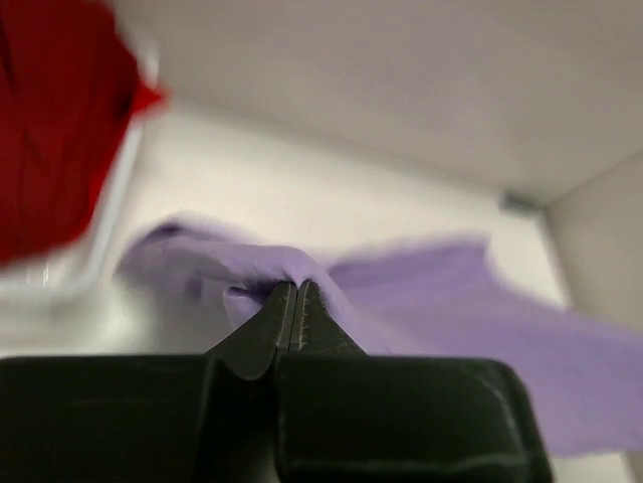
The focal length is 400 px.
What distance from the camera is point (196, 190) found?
56.6cm

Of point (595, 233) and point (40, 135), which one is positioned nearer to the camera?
point (40, 135)

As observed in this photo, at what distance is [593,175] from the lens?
82.6 cm

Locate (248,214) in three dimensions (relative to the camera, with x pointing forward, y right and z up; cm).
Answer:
(58.6, -9.7, 4.5)

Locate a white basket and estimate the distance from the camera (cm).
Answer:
(101, 253), 40.1 cm

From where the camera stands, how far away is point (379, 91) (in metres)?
0.599

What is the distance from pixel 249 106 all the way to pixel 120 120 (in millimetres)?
205

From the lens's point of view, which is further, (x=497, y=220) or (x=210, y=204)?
(x=497, y=220)

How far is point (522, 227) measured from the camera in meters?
0.881

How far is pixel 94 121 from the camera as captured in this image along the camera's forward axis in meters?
0.462

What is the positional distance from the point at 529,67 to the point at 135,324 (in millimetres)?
645

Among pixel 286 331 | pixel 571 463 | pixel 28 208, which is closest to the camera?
pixel 286 331

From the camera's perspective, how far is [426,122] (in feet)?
2.178

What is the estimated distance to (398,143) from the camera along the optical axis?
70.7 cm

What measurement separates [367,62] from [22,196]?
1.485 ft

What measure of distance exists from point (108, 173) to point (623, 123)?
83.1cm

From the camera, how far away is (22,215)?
38.9 centimetres

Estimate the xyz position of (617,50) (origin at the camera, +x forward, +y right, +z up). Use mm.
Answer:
(558, 433, 277)
